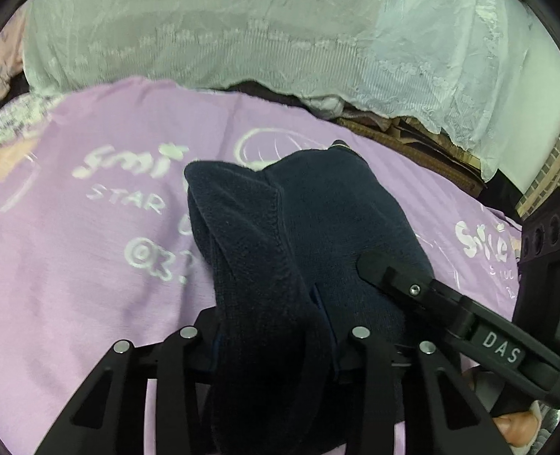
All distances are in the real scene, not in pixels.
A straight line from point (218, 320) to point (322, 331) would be 42 millimetres long.
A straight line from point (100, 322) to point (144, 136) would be 249 millimetres long.
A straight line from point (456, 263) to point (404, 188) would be 155 millimetres long.
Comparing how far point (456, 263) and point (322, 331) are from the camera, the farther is point (456, 263).
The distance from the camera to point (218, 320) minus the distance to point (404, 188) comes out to -262 millimetres.
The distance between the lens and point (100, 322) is 98 millimetres.
